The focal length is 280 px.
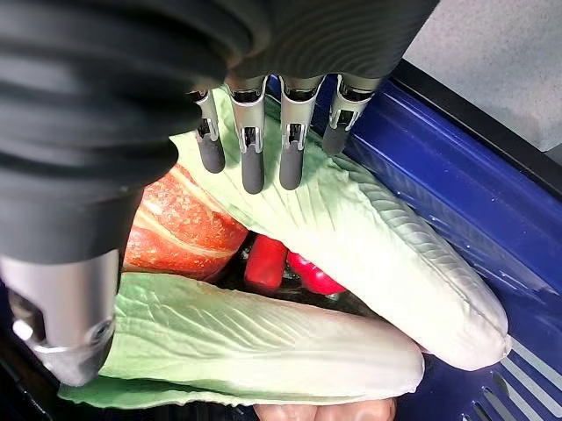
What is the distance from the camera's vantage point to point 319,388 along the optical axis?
0.232m

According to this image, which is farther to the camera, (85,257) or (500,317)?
(500,317)

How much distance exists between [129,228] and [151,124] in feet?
0.090

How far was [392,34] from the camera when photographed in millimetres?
65

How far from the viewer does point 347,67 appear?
3.07 inches

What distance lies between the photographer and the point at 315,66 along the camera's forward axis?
0.073 m

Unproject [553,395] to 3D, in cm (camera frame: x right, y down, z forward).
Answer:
(21.8, 13.1, 20.5)

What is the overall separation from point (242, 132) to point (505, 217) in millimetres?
153

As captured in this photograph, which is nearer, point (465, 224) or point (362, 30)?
point (362, 30)

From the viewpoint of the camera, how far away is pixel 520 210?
0.501ft

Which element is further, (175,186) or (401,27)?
(175,186)

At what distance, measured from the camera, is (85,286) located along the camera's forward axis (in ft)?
0.203

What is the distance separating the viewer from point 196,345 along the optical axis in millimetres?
194

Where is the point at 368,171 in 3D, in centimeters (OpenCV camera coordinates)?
(6.6, -3.4, 18.2)

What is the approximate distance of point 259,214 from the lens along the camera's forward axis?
173 millimetres

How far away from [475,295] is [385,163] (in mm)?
115

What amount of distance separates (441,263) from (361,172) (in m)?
0.082
